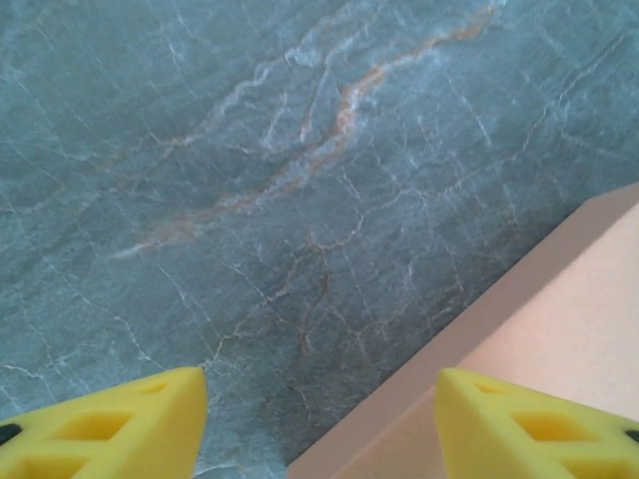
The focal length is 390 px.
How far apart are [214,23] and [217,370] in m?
0.130

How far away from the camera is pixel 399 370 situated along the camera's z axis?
0.139 metres

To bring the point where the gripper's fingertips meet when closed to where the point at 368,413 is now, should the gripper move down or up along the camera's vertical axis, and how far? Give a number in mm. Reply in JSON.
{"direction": "down", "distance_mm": 20}

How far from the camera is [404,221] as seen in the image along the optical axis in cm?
14.7

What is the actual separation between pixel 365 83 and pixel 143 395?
0.129m

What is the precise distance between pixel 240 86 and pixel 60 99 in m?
0.066

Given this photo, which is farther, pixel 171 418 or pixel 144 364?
pixel 144 364

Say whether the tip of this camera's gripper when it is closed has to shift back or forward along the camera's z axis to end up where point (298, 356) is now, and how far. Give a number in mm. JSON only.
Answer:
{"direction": "forward", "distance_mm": 46}

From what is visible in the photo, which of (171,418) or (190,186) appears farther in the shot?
(190,186)

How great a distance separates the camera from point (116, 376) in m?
0.136

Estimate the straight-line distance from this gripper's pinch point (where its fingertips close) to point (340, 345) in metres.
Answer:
0.048

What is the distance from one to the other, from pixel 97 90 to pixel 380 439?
0.152m

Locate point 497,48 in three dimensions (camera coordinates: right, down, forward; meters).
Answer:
(0.073, -0.077, 0.156)

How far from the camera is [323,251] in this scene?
144mm

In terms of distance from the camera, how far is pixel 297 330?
0.461 ft

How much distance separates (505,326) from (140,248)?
121 millimetres

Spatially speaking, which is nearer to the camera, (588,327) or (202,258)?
(588,327)

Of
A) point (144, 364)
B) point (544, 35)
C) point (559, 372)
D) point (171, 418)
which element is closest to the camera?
point (171, 418)

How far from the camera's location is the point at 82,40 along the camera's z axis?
0.146m

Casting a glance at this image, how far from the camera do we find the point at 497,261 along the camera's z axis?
14.7cm

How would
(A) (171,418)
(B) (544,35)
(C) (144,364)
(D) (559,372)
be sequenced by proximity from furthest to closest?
(B) (544,35)
(C) (144,364)
(D) (559,372)
(A) (171,418)

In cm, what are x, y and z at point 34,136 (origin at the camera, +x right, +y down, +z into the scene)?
(-10.2, -3.8, 14.1)

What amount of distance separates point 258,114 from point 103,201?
0.065m

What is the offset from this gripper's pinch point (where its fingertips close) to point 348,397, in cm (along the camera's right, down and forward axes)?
(1.1, 2.1, 4.6)

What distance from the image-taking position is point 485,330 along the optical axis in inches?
4.36

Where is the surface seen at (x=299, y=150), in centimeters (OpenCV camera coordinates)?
(-0.6, -3.4, 14.7)

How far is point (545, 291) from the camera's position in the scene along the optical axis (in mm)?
105
